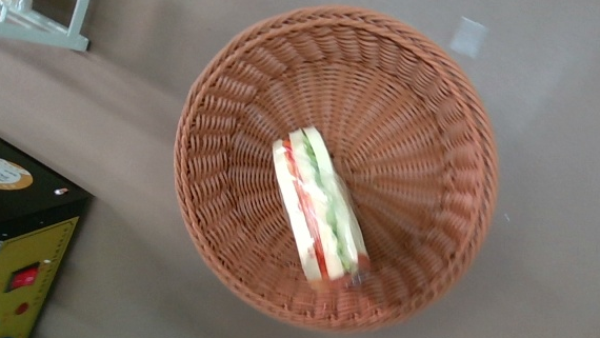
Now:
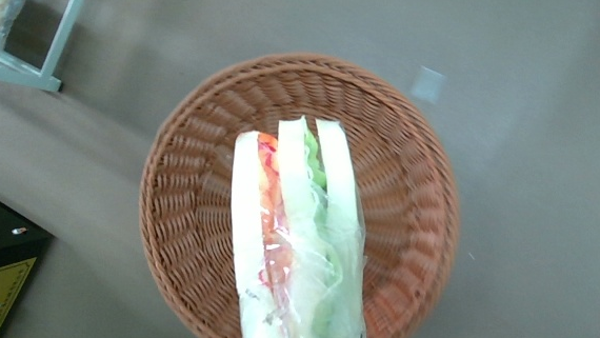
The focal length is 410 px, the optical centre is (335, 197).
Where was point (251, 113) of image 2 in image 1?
[281, 70]
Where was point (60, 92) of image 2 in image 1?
[88, 51]
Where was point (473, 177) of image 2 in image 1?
[512, 136]
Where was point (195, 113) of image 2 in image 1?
[225, 72]
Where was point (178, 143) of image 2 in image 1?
[209, 104]
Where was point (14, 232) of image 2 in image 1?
[56, 192]
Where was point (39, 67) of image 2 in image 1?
[66, 26]
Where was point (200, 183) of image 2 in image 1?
[232, 144]
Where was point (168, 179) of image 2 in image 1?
[201, 140]
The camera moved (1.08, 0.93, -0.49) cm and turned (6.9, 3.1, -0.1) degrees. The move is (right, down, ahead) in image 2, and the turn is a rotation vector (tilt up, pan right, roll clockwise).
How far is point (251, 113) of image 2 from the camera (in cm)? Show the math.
In image 1: (281, 70)
Lens distortion: small
Corrected for the turn = (281, 70) rotated by (-6.9, -3.1, 0.1) degrees = (260, 121)
Shift in x = 260 - 251 = 9 px, too small to triangulate
Depth: about 40.4 cm
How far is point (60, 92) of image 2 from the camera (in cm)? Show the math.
In image 1: (88, 51)
Lens distortion: small
Corrected for the turn = (88, 51) rotated by (-6.9, -3.1, 0.1) degrees = (66, 100)
Shift in y = 100 - 92 = 8 px, too small to triangulate
Depth: about 43.8 cm
